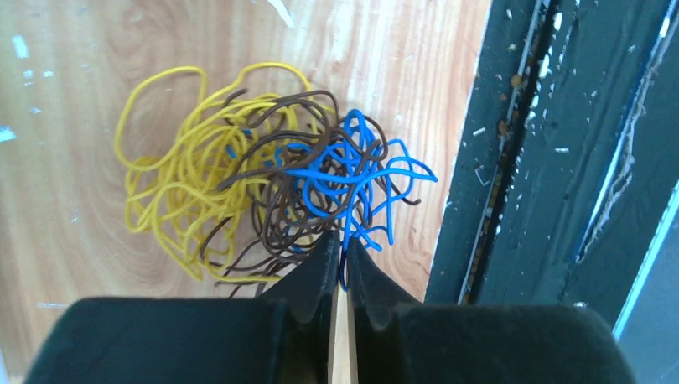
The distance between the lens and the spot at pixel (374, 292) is 86 mm.
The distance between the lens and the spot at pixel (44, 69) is 161 mm.
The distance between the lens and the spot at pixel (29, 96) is 163 mm.
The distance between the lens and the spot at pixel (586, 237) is 234 mm.
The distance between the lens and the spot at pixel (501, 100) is 208 mm.
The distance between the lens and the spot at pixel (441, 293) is 254 mm.
